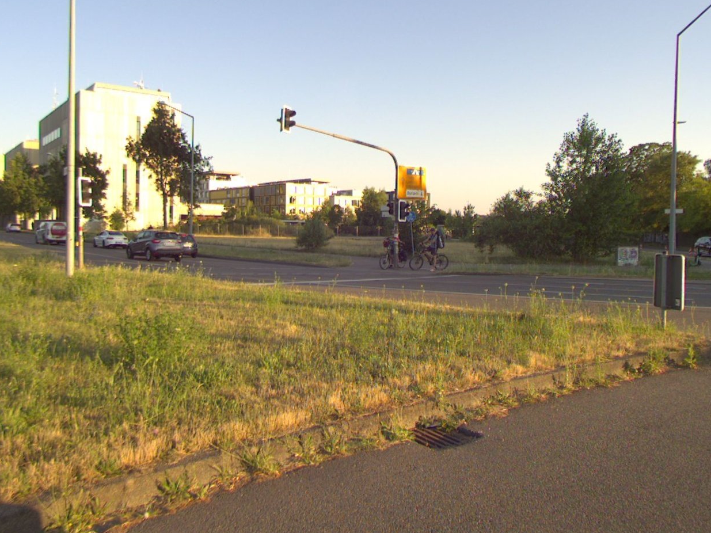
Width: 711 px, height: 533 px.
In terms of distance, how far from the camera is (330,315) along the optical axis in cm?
857

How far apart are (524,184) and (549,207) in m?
1.93

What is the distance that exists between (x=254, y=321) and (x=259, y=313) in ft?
2.43

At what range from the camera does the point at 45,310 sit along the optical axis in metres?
8.53

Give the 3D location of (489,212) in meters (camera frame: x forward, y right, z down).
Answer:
(33.87, 7.79, -3.07)

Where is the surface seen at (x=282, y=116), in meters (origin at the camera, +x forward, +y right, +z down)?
(21.24, -2.76, -5.46)

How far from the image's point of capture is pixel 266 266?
84.8ft

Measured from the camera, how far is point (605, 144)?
3091 cm

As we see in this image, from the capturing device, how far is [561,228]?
31334mm

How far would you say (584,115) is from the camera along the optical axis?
30974 millimetres

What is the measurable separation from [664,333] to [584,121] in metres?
25.8

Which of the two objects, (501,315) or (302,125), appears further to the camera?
(302,125)

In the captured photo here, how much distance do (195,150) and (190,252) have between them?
42.6 feet

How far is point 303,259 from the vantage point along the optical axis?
29175 mm

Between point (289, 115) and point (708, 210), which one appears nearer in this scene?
point (289, 115)

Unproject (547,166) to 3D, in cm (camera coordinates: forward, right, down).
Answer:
(3250, 1073, -542)

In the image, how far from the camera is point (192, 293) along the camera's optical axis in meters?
10.5

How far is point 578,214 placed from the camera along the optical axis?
3177cm

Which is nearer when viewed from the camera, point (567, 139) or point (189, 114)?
point (567, 139)

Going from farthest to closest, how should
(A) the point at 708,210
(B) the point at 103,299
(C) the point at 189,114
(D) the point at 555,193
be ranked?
(A) the point at 708,210 > (C) the point at 189,114 > (D) the point at 555,193 > (B) the point at 103,299

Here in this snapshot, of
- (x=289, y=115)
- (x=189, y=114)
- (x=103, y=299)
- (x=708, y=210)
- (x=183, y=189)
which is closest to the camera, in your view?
(x=103, y=299)

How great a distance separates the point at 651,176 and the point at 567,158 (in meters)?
55.5

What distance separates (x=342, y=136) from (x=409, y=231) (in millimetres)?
11432
